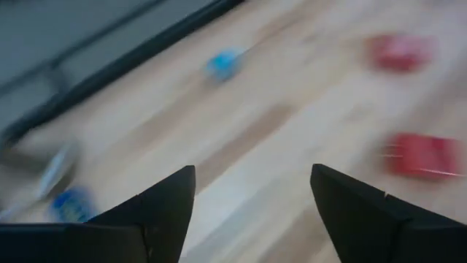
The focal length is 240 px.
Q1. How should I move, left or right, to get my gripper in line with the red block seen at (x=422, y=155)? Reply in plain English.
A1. I'd say right.

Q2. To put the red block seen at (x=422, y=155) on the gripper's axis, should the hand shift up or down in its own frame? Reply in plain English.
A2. You'd move down.

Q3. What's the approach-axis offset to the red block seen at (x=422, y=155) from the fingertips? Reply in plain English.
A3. Still 0.136 metres.

